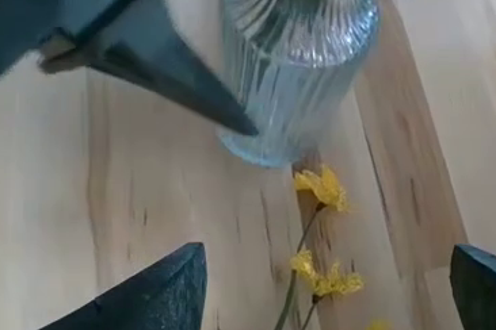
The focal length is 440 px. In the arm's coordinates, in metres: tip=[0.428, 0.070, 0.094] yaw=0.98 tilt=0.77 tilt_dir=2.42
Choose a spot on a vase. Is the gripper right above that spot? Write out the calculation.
Vase: at (300, 7)
Spot straight below the gripper: (286, 309)
Offset right in the picture ≈ -0.009 m (measured in the arm's xy plane; from this camera angle, the point appears right of the landing spot)
Offset up in the picture ≈ 0.083 m
Picture right, in the arm's axes = (cos(yaw), sin(yaw)) = (cos(0.98), sin(0.98)) = (0.557, 0.830)
Picture up, in the arm's axes = (-sin(yaw), cos(yaw)) = (-0.830, 0.557)
Move = offset right × picture right + offset up × picture up = -0.009 × (0.557, 0.830) + 0.083 × (-0.830, 0.557) = (-0.074, 0.039) m
Target = tip + move = (0.428, 0.070) + (-0.074, 0.039) = (0.354, 0.109) m
Distance to move = √((-0.074)² + 0.039²) = 0.084 m
Lined up (within 0.02 m)? 0.084 ≥ 0.02, so no
